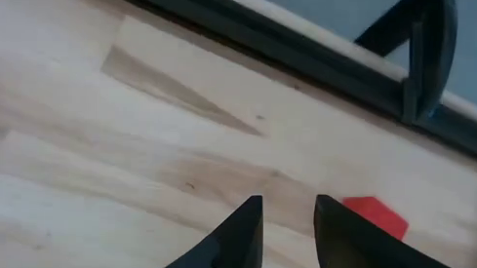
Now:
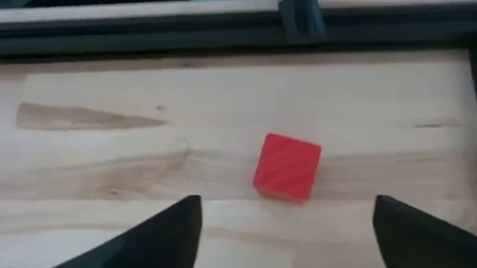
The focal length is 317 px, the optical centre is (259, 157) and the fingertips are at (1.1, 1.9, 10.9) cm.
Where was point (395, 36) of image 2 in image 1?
[469, 144]
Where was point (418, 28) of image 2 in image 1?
out of view
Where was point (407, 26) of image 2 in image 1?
out of view
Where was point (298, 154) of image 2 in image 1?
[394, 224]
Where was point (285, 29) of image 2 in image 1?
[403, 105]
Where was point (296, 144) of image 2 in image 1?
[392, 216]
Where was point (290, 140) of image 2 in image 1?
[388, 210]
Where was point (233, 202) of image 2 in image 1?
[299, 234]
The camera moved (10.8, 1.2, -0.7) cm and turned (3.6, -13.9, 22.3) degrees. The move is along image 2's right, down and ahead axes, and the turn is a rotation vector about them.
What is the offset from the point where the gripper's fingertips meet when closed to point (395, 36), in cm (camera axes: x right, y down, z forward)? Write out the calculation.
Same point in image 1: (469, 144)
Lens distortion: small
With the camera's turn undone = (469, 144) rotated by (-3.6, 13.9, -22.3) degrees = (575, 51)
Disparity in x = 575 - 395 = 180 px
Pixels from centre = 575 - 259 = 316 px
Depth = (focal length * move right - pixels from centre * move ahead) / disparity = (317 * 10.8 - 316 * (-0.7)) / 180 = (3423.6 - (-221.2)) / 180 = 3644.8 / 180 = 20.2 cm
Right of the camera = (x - centre x) * depth / focal length = (395 - 259) * 20.2 / 317 = 8.7 cm
Down from the camera = (y - centre y) * depth / focal length = (36 - 157) * 20.2 / 317 = -7.7 cm
Offset = (right, down, depth) - fingertips = (8.7, -7.7, 20.2) - (1.1, 1.9, 10.9) = (7.6, -9.6, 9.3) cm
Would closing now pinch that exact spot? no
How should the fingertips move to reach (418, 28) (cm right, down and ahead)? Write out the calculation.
Same point in image 1: out of view, so can't triangulate
Estimated depth ~ 19.9 cm
Right of the camera ~ 10.1 cm
Down from the camera ~ -8.2 cm
Offset = (right, down, depth) - fingertips = (10.1, -8.2, 19.9) - (1.1, 1.9, 10.9) = (9.0, -10.1, 9.0) cm
Would closing now pinch that exact spot? no
